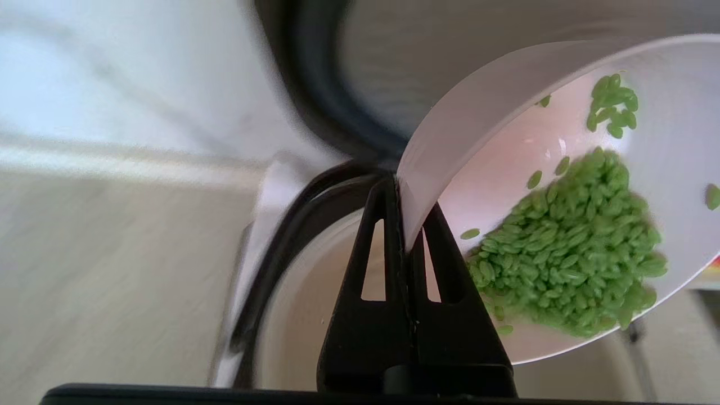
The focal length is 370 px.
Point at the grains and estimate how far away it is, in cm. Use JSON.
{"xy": [568, 259], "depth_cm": 15.6}
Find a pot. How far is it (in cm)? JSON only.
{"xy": [303, 315], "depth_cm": 22.9}
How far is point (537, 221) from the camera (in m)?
0.165
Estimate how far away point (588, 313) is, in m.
0.152
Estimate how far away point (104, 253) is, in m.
0.404
